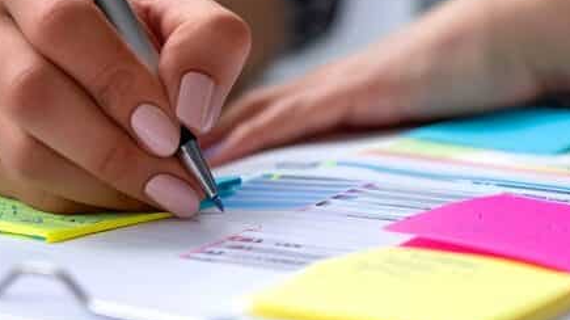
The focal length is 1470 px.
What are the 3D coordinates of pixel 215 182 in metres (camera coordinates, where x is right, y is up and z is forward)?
(-0.02, -0.01, 0.51)

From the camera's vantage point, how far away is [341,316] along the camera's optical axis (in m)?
0.36

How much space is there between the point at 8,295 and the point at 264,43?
1.65 feet

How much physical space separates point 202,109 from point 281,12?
1.45 ft

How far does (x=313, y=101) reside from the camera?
636 millimetres

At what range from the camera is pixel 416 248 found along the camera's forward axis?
1.38ft

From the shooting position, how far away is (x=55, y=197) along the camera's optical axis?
495mm

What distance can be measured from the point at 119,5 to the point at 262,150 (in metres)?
0.12

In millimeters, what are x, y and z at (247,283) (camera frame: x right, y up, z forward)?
(-10, -33, 398)

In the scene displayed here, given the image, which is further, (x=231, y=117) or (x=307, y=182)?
(x=231, y=117)

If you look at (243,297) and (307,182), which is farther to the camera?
(307,182)

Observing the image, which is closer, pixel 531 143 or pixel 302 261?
pixel 302 261

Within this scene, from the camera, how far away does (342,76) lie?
25.9 inches

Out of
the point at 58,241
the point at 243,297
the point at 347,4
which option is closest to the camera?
the point at 243,297

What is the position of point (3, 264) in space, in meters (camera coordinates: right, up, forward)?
(-0.08, -0.03, 0.43)

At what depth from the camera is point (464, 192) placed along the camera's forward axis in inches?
19.7

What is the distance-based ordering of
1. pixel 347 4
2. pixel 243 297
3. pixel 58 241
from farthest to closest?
pixel 347 4, pixel 58 241, pixel 243 297

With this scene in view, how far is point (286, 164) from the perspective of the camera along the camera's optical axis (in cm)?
57

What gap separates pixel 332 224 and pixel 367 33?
1.01 m

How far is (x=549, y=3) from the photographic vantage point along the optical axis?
0.67m

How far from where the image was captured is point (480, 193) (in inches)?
19.6

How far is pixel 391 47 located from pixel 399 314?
13.6 inches

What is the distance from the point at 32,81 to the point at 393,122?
212mm
